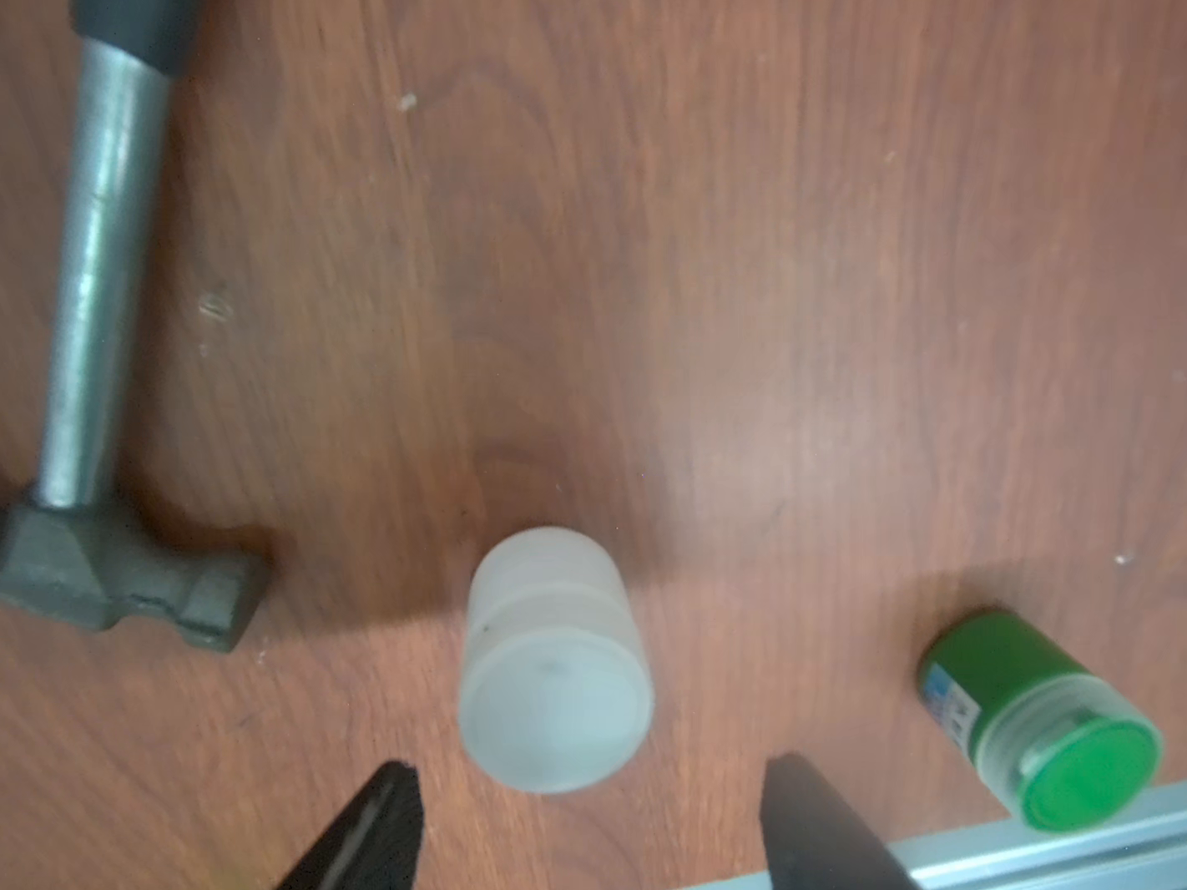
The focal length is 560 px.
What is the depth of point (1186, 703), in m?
0.16
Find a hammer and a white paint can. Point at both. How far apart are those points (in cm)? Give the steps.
Hammer: pixel (94, 289), depth ≈ 7.9 cm
White paint can: pixel (553, 679), depth ≈ 8.9 cm
Difference in the image plane ≈ 8.5 cm
Depth difference = 8.9 − 7.9 = 1.0 cm
Straight-line distance = √(difference in the image plane² + depth difference²) = √(8.5² + 1.0²) = 8.6 cm
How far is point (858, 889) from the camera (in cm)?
6.3
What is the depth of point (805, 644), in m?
0.14
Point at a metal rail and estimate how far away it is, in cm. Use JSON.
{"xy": [1144, 859], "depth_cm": 19.2}
